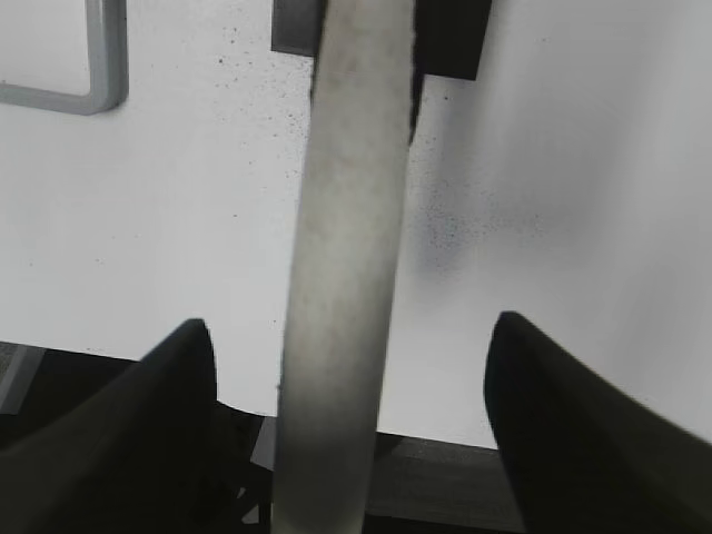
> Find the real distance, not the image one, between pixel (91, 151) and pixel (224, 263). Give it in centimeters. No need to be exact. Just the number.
7
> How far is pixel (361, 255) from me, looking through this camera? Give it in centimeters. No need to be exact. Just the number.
9
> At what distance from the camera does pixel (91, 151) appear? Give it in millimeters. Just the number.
231
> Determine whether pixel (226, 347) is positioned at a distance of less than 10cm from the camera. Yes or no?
no
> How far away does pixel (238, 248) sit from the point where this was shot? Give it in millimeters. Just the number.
248
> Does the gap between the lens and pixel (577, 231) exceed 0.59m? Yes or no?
no
